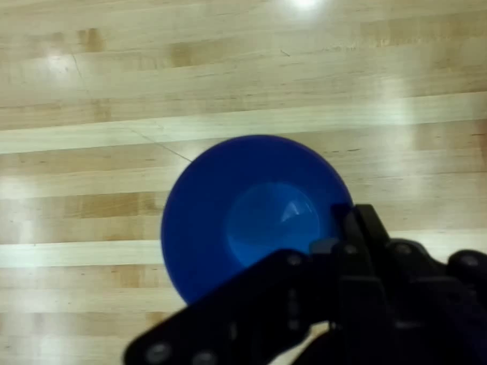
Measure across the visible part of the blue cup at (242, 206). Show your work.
Actual span ≈ 7.9 cm
Opposite edges: (161, 242), (332, 168)
Span in the image = √((332 − 161)² + (242 − 168)²) = 186 px
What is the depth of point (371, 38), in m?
0.397
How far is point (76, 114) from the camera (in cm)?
44.9
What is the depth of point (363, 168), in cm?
40.2
